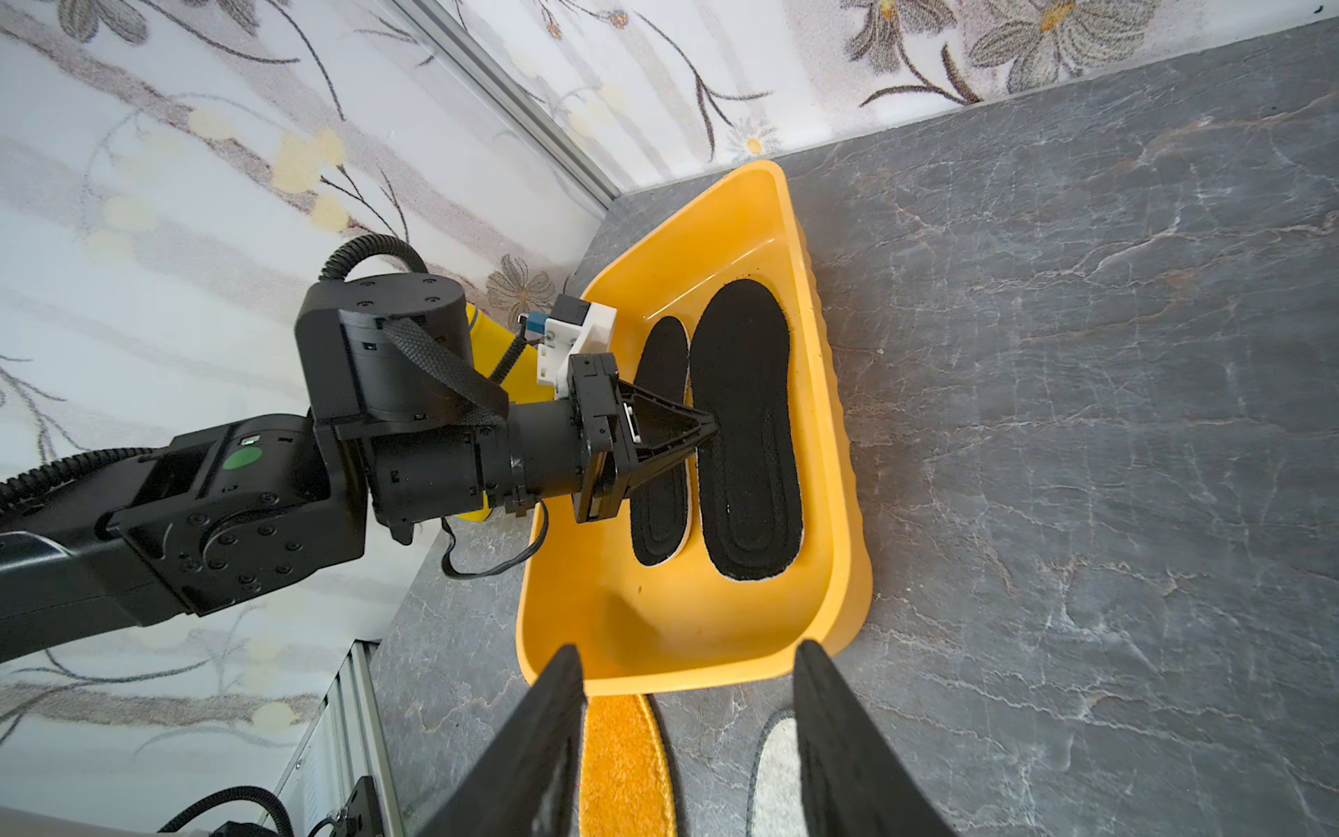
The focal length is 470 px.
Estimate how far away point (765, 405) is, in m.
0.344
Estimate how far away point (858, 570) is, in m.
0.215
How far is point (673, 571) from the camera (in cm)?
35.0
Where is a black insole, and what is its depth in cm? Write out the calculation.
Position in the image: (741, 338)
Edge pixels: (734, 282), (755, 579)
Apparent size = sqrt((755 - 734)^2 + (579 - 282)^2) = 298 px
Physical size: about 23.4 cm
Depth = focal length * physical size / apparent size = 470 * 23.4 / 298 = 36.9 cm
